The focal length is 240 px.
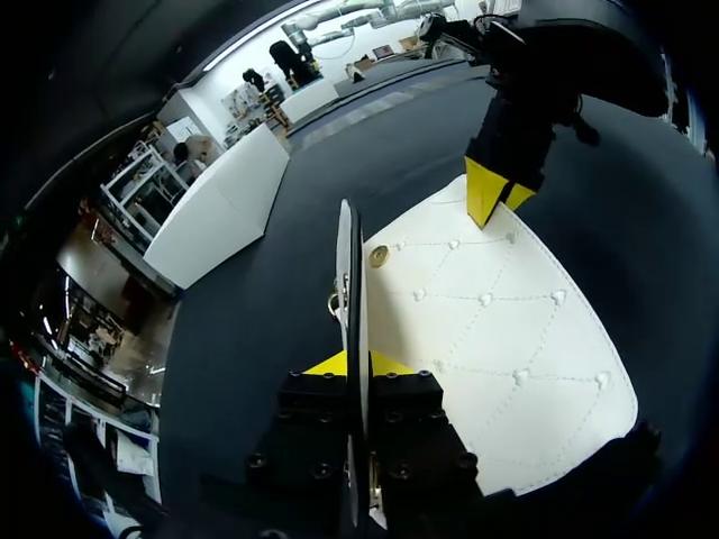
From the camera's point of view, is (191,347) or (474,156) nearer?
(474,156)

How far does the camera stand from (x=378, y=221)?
0.945 ft

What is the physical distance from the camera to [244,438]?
0.185 meters

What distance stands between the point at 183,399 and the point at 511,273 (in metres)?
0.456

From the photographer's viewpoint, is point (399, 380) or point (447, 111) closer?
point (399, 380)

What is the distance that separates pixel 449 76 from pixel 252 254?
2.916 feet

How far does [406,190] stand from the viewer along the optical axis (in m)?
0.302

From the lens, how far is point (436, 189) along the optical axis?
276 millimetres

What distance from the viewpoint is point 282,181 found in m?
0.564

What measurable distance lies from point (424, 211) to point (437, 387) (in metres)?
0.144

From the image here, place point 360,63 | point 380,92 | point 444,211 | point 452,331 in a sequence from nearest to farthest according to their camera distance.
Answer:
point 452,331
point 444,211
point 380,92
point 360,63

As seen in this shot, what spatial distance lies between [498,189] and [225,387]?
34.9 centimetres

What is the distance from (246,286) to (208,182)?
7.50 inches

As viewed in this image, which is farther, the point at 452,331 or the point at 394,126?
the point at 394,126

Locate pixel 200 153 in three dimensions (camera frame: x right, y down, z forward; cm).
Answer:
(-288.8, -208.0, 325.3)

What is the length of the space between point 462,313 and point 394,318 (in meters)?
0.042

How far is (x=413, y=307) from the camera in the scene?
14.2cm

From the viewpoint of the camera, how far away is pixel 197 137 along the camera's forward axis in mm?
3129

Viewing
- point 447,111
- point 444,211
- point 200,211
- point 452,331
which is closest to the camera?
point 452,331

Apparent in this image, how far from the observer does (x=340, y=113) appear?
877 mm

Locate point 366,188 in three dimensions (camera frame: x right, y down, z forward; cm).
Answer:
(1.2, -12.1, 34.9)

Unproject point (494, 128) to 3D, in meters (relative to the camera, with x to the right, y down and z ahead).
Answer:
(0.079, -0.081, 0.104)

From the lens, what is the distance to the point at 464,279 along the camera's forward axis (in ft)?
0.457
